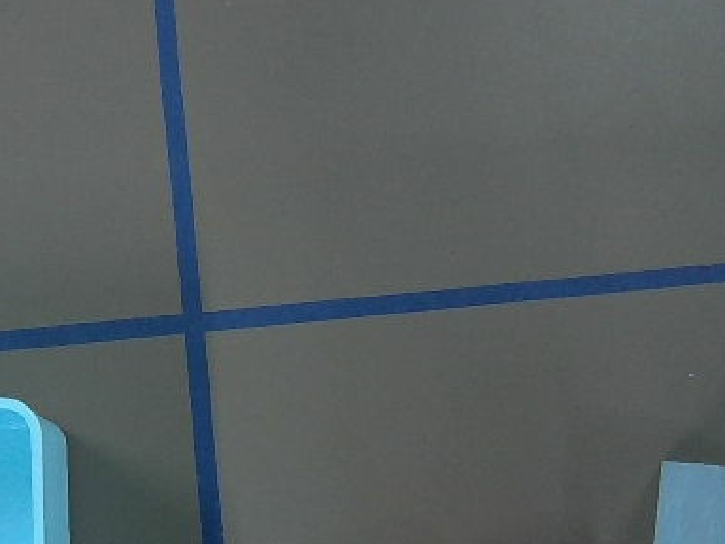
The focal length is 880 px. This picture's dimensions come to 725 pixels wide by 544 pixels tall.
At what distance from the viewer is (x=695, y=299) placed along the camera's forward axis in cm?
47.3

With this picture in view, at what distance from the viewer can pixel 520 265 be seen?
46.3 cm

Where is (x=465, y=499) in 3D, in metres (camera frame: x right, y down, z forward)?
(0.052, 0.114, 0.440)

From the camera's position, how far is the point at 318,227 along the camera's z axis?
45.1cm

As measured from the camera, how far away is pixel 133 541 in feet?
1.359

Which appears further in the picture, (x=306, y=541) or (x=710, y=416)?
(x=710, y=416)

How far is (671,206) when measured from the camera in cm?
47.9

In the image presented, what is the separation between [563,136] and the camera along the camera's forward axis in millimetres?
476

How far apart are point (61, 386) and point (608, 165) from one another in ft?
1.000

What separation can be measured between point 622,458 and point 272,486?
179 mm

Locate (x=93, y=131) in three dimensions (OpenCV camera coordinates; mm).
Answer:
(-137, -72, 441)

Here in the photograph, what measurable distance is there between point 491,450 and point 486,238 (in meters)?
0.109

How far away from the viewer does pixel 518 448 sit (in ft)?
1.470

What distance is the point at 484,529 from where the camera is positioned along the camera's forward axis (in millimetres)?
439

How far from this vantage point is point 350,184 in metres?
0.456

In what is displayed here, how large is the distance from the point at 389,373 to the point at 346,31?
0.592 feet

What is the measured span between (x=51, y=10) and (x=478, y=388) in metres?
0.292

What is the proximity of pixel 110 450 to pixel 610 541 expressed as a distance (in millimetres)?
255

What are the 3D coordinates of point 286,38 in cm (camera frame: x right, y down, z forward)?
(-4.0, -12.2, 46.3)

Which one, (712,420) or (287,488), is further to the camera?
(712,420)
